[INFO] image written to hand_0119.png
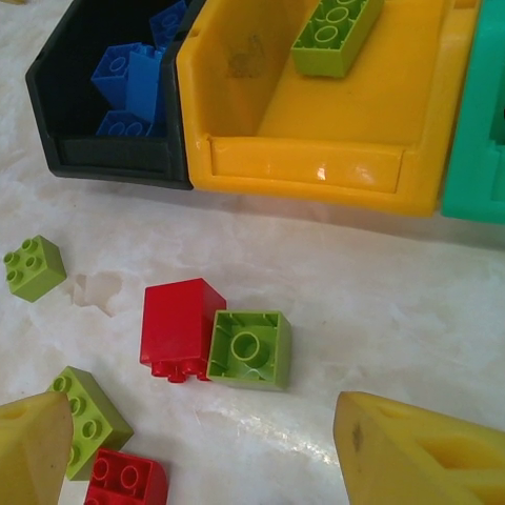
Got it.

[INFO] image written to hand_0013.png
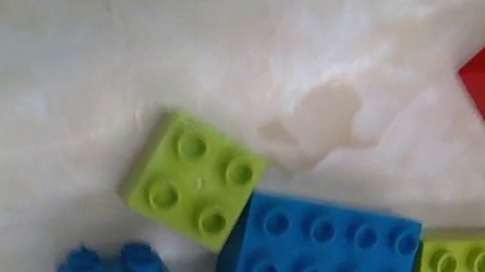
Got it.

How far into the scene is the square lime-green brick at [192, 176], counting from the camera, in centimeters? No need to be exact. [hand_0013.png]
16
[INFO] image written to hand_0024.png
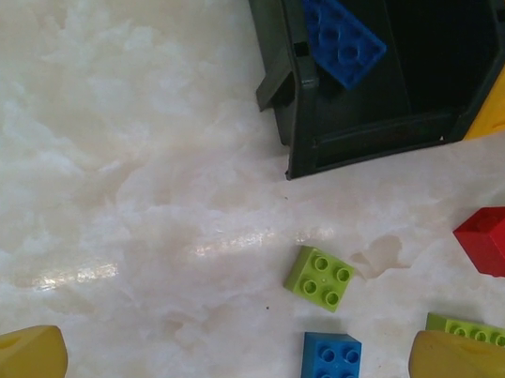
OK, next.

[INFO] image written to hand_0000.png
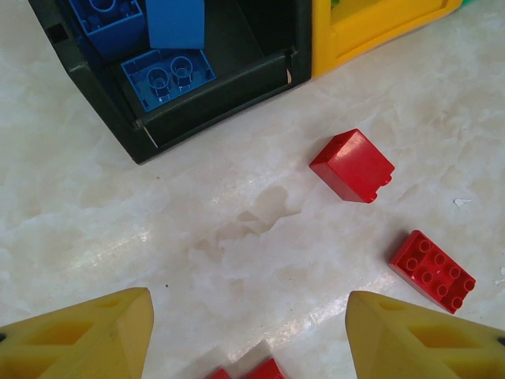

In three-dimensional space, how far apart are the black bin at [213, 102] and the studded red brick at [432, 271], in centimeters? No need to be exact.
20
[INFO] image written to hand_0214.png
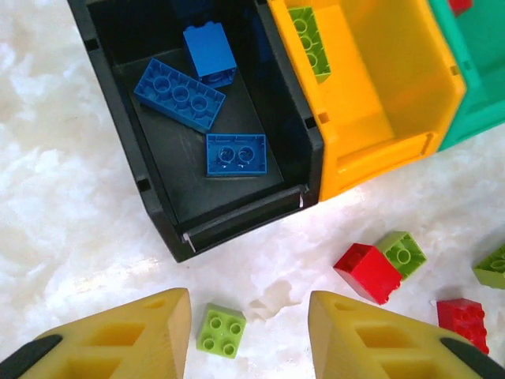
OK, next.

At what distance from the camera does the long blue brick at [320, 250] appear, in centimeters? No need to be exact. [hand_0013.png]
18
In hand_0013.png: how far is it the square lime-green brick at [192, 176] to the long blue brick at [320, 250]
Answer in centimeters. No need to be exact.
5
